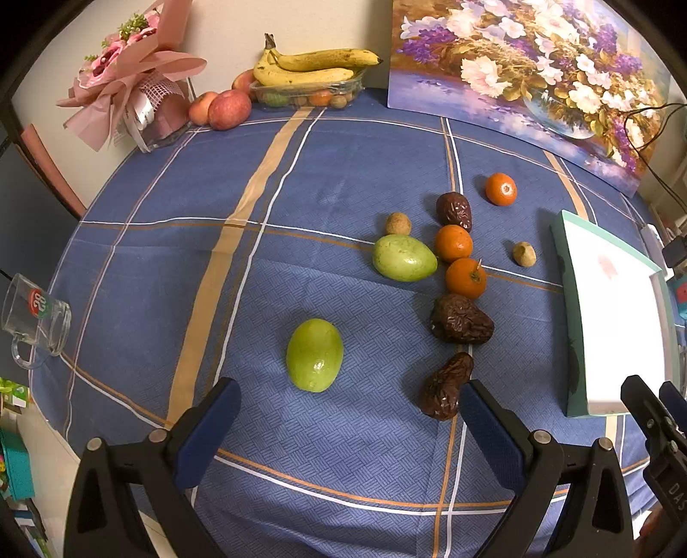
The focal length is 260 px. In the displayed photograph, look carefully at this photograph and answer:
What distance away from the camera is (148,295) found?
22.0 cm

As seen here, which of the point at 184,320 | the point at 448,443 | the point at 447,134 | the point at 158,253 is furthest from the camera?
the point at 447,134

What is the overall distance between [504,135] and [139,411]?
0.615 metres

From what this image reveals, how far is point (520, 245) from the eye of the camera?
0.214 metres

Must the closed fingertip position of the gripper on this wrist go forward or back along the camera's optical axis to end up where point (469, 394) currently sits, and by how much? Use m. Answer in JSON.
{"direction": "back", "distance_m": 0.038}

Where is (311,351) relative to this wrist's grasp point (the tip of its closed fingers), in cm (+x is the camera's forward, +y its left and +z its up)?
(3.5, 2.3, 0.3)

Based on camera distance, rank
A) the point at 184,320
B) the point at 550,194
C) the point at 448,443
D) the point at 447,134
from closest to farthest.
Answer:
the point at 448,443
the point at 184,320
the point at 550,194
the point at 447,134

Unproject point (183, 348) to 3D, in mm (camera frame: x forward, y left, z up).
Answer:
(198, 144, -41)

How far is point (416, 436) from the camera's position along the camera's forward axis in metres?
0.170

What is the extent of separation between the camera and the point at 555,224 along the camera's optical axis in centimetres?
23.1

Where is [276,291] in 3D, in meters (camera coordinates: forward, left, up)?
(0.218, 0.060, 0.008)

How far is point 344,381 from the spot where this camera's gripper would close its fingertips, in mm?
63

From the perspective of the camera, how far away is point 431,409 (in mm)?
159

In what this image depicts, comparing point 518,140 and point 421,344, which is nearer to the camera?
point 421,344

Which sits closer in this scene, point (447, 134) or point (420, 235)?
point (420, 235)

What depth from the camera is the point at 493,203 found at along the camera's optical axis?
0.250 m

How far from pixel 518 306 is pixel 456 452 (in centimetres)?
14.0

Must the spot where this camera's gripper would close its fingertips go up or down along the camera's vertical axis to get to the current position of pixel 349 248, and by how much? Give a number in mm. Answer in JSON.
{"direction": "up", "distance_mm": 82}

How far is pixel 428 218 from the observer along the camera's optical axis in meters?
0.245

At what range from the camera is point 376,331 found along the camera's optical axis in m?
0.202

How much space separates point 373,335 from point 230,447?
0.472 ft

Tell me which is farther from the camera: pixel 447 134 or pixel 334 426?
pixel 447 134

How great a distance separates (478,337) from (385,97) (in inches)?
17.10

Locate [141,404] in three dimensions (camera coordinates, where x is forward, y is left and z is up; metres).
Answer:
(0.175, 0.190, -0.095)

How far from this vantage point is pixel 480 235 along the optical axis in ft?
0.780

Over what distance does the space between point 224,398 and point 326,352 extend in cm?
8.8

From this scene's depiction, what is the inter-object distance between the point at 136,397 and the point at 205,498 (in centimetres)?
11.4
